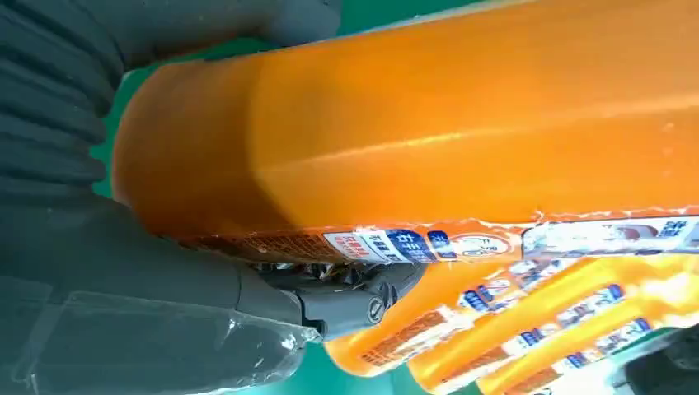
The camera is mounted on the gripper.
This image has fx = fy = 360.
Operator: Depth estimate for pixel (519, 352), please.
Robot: about 29.0 cm
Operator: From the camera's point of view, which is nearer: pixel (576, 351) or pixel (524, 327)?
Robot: pixel (524, 327)
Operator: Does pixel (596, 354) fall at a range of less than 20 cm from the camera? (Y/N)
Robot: N
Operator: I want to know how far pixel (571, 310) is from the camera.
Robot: about 26.8 cm
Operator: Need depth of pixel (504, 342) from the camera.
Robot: about 28.3 cm
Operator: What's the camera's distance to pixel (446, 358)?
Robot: about 29.4 cm
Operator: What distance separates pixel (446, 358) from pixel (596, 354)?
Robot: about 18.0 cm
